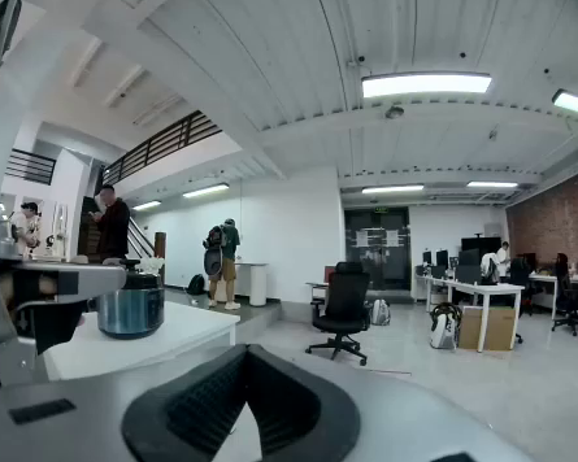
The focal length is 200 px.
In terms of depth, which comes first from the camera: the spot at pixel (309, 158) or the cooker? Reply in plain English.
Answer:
Depth-wise, of the spot at pixel (309, 158) and the cooker, the nearer is the cooker.
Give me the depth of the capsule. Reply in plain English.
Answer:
No capsule in view, so I can't say.
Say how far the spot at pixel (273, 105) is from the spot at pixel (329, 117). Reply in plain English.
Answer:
The 3D distance between the spot at pixel (273, 105) and the spot at pixel (329, 117) comes to 0.69 metres.
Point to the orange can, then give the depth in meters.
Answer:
No orange can in view, so I can't say.
